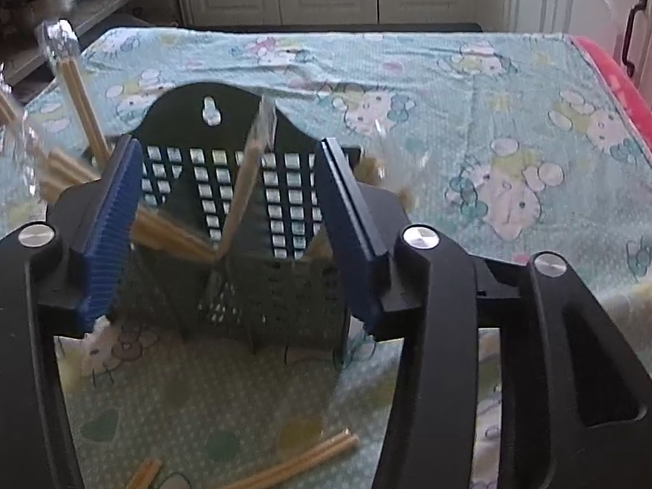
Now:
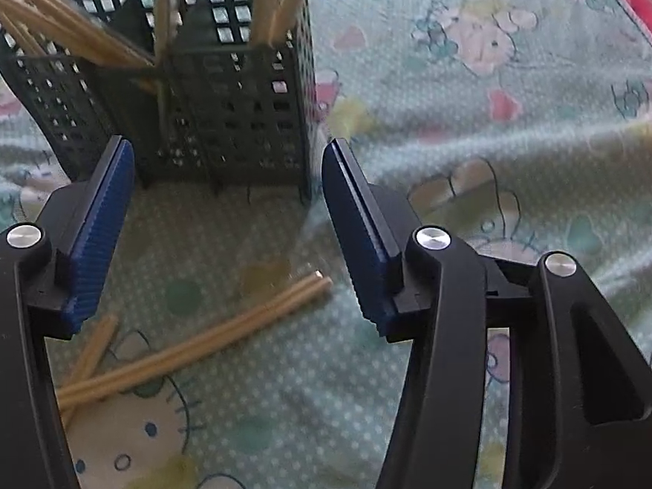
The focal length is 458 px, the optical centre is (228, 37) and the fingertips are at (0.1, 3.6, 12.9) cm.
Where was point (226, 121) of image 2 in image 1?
[272, 289]
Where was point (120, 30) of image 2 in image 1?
[176, 212]
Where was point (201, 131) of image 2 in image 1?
[245, 295]
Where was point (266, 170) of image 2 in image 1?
[305, 337]
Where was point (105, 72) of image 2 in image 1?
[162, 257]
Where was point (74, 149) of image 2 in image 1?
[117, 298]
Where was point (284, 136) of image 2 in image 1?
[328, 307]
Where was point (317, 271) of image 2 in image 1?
[346, 429]
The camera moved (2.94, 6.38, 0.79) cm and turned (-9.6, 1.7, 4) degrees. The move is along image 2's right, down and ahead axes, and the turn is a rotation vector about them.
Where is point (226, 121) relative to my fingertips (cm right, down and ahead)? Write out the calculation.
Same point in image 1: (272, 289)
Lens distortion: too large to triangulate
Estimated depth ~ 23.8 cm
Right of the camera = (x - centre x) * depth / focal length = (226 - 228) * 23.8 / 458 = -0.1 cm
Down from the camera = (y - centre y) * depth / focal length = (121 - 37) * 23.8 / 458 = 4.4 cm
Offset = (right, down, depth) - fingertips = (-0.1, 4.4, 23.8) - (0.1, 3.6, 12.9) = (-0.2, 0.8, 10.9) cm
Would the fingertips close on that exact spot? no
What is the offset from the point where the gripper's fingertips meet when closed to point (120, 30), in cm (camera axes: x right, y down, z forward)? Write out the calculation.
Same point in image 1: (176, 212)
Lens distortion: too large to triangulate
Estimated depth ~ 26.9 cm
Right of the camera = (x - centre x) * depth / focal length = (120 - 228) * 26.9 / 458 = -6.3 cm
Down from the camera = (y - centre y) * depth / focal length = (30 - 37) * 26.9 / 458 = -0.4 cm
Offset = (right, down, depth) - fingertips = (-6.3, -0.4, 26.9) - (0.1, 3.6, 12.9) = (-6.4, -4.0, 14.0) cm
Would the fingertips close on that exact spot? no
